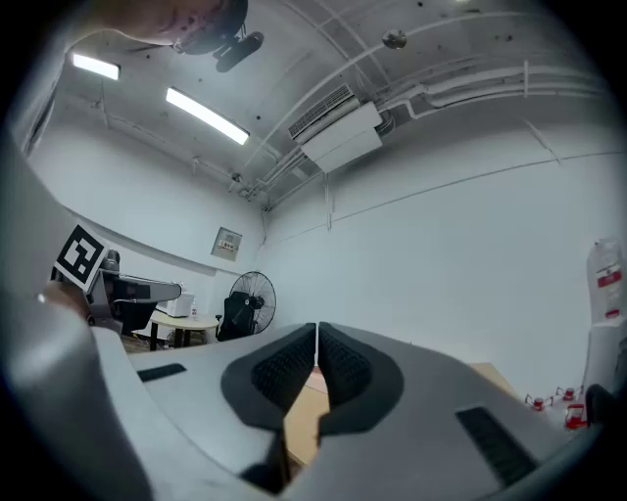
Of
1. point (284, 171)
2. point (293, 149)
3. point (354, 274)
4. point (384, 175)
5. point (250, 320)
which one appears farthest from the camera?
point (284, 171)

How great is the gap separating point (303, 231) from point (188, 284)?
83.05 inches

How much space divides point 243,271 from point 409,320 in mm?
2674

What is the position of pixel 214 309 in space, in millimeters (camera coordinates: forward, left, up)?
(2148, 1748, -1027)

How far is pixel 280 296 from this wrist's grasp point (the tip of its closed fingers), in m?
2.10

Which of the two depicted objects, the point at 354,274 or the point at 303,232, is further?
the point at 303,232

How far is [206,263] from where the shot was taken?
2.17 m

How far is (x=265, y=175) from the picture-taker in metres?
2.33

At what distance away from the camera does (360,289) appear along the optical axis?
4.286ft

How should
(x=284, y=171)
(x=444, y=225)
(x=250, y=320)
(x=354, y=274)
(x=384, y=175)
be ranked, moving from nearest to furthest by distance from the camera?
(x=444, y=225)
(x=354, y=274)
(x=384, y=175)
(x=250, y=320)
(x=284, y=171)

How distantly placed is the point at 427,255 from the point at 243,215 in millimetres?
3033

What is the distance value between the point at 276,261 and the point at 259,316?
90.4 centimetres

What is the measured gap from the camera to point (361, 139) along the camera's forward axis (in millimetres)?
1418

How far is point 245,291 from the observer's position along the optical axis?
229.9 centimetres

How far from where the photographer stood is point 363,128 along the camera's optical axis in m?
1.29

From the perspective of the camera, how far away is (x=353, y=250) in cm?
148.9

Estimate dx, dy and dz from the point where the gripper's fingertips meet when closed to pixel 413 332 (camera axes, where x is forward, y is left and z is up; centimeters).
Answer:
(77.8, -72.2, -54.9)

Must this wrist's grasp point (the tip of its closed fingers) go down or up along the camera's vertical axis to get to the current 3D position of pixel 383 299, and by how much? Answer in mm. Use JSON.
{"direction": "down", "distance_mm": 360}

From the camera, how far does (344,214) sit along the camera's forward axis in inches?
68.12

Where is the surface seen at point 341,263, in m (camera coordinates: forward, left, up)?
(1.540, -0.268, -0.145)

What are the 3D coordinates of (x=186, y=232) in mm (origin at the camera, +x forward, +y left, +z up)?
(1988, 2144, 292)

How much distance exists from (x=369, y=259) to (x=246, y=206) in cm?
265.1

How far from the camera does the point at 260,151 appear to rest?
206.5cm

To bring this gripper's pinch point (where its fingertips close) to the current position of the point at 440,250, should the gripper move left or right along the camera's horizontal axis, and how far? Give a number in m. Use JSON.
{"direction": "right", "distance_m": 0.956}

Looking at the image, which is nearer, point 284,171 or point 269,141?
point 269,141

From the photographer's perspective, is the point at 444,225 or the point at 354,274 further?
the point at 354,274

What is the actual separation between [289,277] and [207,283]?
5.034 feet
